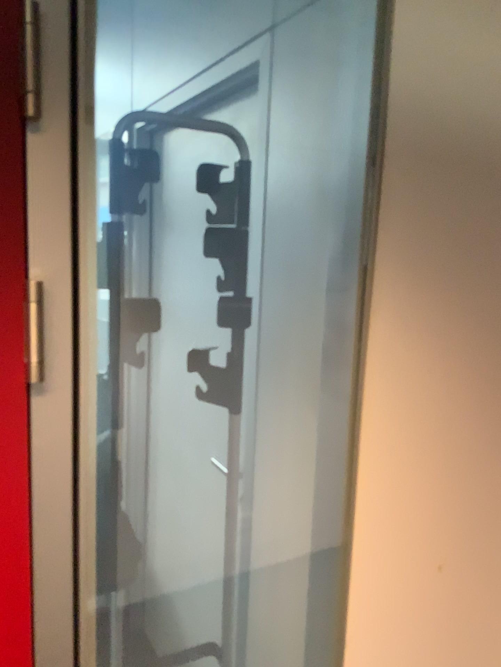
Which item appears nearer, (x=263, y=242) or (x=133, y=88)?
(x=263, y=242)

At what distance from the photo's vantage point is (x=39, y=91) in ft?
2.03

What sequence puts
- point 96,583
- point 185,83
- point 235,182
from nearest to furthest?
point 96,583
point 235,182
point 185,83

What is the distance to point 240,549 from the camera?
4.34 ft

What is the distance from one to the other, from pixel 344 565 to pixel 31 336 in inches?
26.6

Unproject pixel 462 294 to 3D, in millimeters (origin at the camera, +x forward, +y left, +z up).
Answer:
(1023, -394, 59)

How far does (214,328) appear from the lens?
160 cm

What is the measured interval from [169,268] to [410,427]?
0.97 m

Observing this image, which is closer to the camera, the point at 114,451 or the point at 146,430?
the point at 114,451

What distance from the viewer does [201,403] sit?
1801mm

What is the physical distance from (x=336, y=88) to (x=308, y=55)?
0.18 metres

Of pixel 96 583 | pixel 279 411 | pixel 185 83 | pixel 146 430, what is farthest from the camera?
pixel 146 430

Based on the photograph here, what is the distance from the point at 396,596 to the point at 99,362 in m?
0.74

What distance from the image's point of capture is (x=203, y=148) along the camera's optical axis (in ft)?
5.63

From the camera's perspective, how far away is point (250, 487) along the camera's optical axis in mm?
1418

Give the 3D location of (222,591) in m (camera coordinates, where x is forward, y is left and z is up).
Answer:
(1.57, 0.08, -0.75)

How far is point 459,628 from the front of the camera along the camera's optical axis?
3.82ft

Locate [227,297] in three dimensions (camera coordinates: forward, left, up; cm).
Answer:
(142, 6, 8)

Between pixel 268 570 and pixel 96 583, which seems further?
pixel 268 570

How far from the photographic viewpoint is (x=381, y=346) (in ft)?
3.10

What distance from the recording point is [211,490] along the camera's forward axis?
5.80 feet

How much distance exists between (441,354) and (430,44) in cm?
53

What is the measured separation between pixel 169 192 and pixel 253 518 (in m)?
1.04
